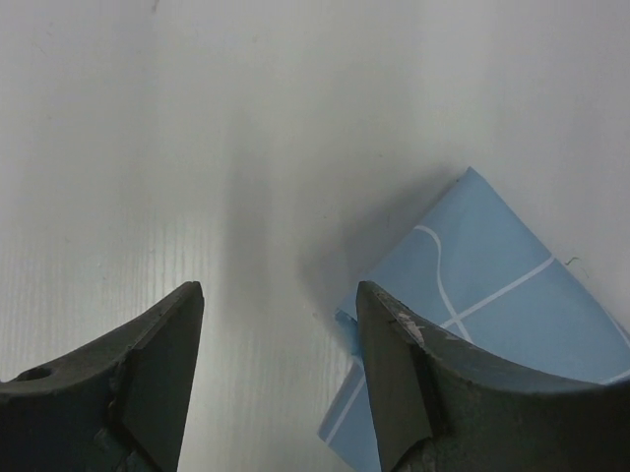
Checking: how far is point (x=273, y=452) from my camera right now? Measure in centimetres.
about 25 cm
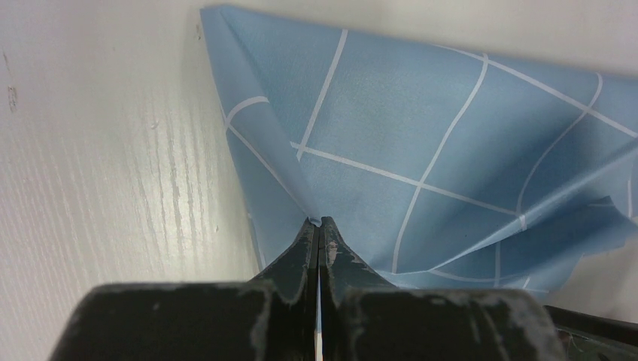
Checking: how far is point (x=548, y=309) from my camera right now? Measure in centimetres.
about 26 cm
